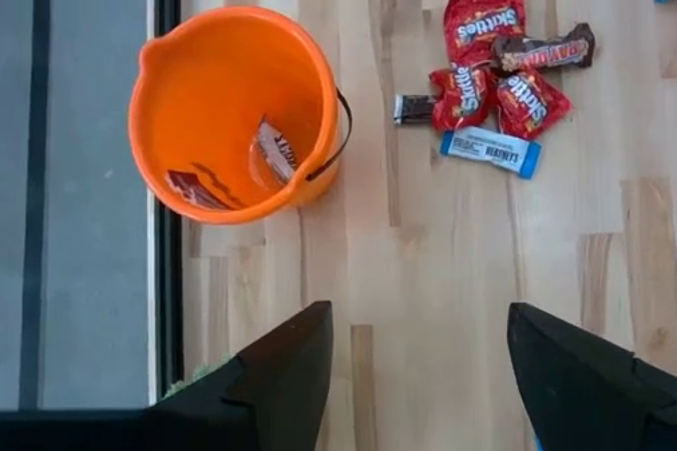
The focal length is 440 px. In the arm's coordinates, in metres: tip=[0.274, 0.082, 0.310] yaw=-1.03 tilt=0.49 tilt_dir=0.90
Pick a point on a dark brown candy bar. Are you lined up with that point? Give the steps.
Dark brown candy bar: pixel (412, 107)
Going straight down, the gripper lands at: (455, 299)
Error right in the image ≈ -0.036 m
Error up in the image ≈ 0.190 m
Image right, in the arm's axes = (cos(yaw), sin(yaw)) = (cos(-1.03), sin(-1.03)) = (0.515, -0.857)
Image up, in the arm's axes = (-sin(yaw), cos(yaw)) = (0.857, 0.515)
Move = error right × image right + error up × image up = -0.036 × (0.515, -0.857) + 0.190 × (0.857, 0.515) = (0.144, 0.129) m
Goal = tip + move = (0.274, 0.082) + (0.144, 0.129) = (0.418, 0.211) m
Distance to move = √(0.144² + 0.129²) = 0.193 m
Lined up (within 0.02 m)? 0.193 ≥ 0.02, so no
